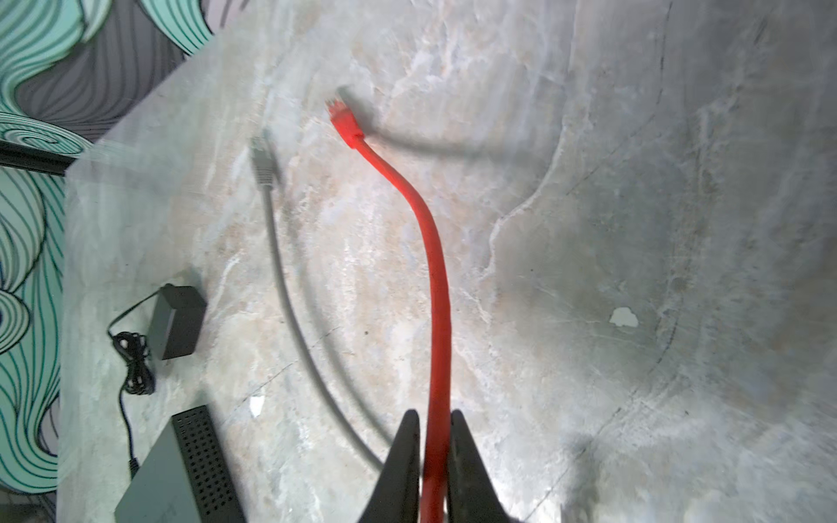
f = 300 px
Question: Looking at the image, is the small black adapter cube situated on the gripper's left or right?
Answer: left

Question: Along the gripper's forward direction, how far do the fingertips have left to the small black adapter cube?
Answer: ~146 millimeters

